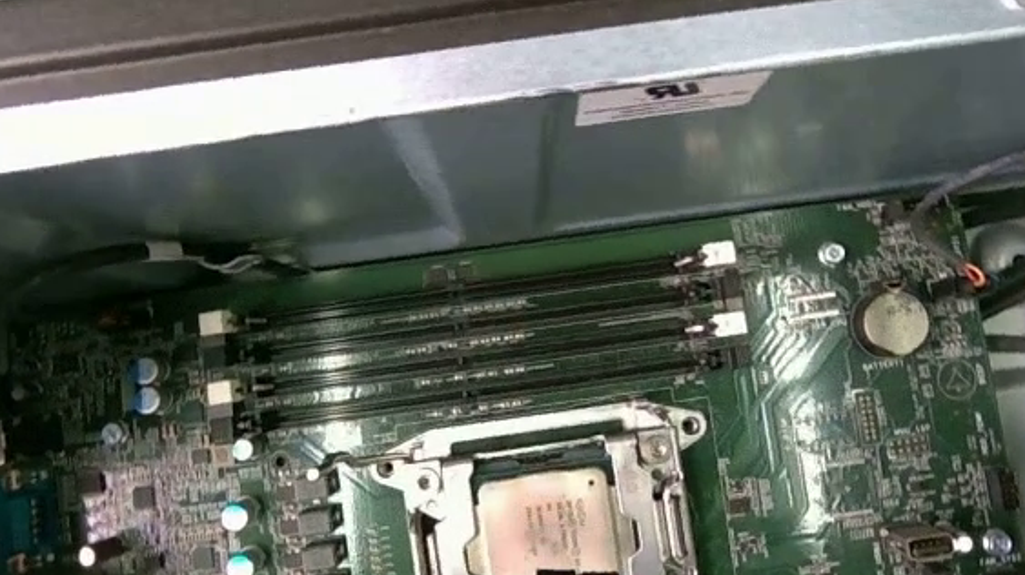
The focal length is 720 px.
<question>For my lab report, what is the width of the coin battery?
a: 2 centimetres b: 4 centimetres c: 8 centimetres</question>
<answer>a</answer>
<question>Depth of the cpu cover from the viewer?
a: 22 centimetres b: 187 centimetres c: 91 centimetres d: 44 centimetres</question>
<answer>a</answer>
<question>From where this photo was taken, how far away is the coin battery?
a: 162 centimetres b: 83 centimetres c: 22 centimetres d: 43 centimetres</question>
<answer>c</answer>
